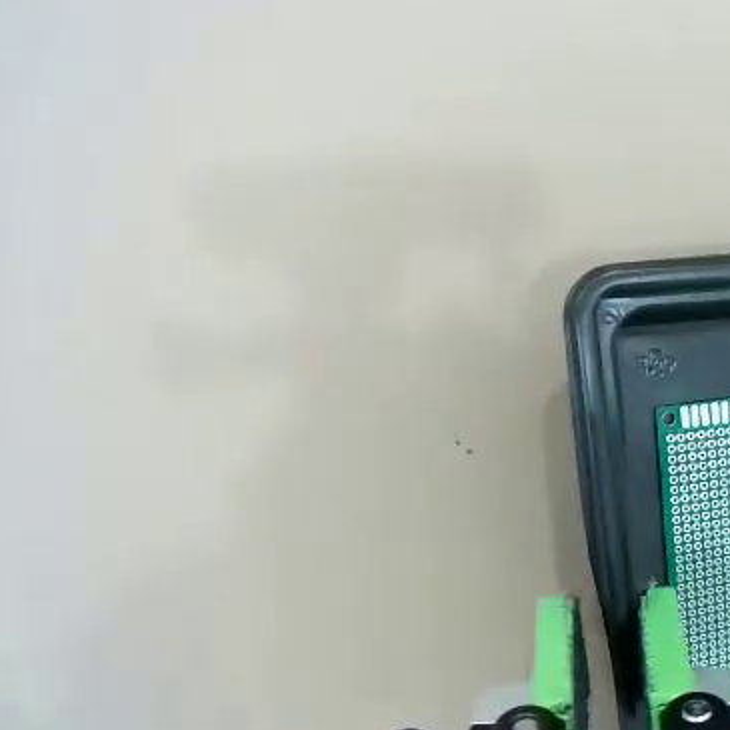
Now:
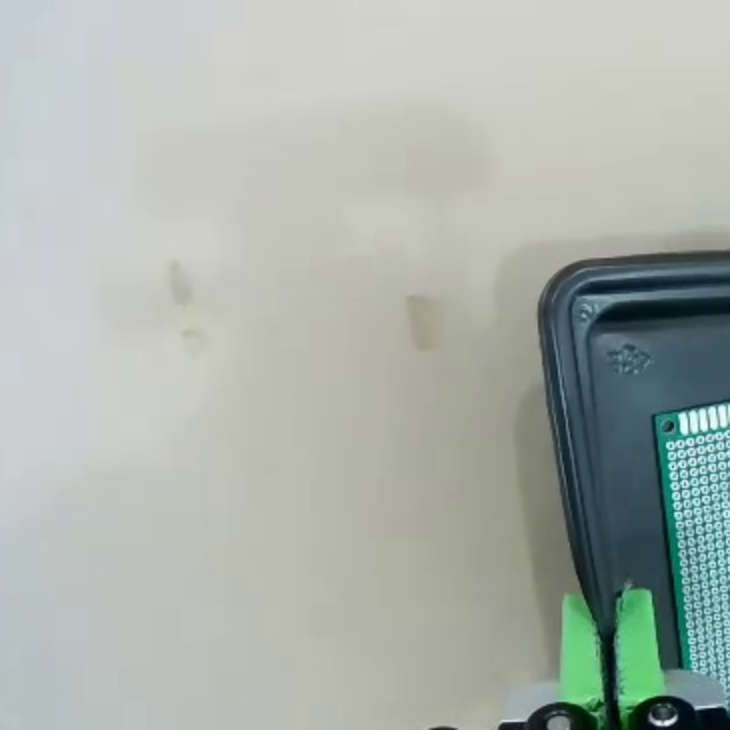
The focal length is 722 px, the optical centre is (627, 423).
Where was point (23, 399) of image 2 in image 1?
out of view
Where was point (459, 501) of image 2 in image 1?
out of view
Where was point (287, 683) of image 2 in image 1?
out of view
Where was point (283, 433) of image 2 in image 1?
out of view
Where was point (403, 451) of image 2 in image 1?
out of view
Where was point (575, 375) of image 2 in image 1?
moved
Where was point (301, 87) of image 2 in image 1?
out of view
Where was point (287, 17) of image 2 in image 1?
out of view
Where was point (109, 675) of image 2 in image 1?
out of view
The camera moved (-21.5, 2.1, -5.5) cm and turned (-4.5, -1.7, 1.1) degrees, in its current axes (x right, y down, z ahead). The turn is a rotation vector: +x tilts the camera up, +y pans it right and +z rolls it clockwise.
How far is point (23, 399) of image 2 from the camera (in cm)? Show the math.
In image 1: out of view, so can't triangulate
Depth by eye ≈ 13.3 cm
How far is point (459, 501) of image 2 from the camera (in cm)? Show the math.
In image 1: out of view, so can't triangulate
Depth by eye ≈ 16.5 cm
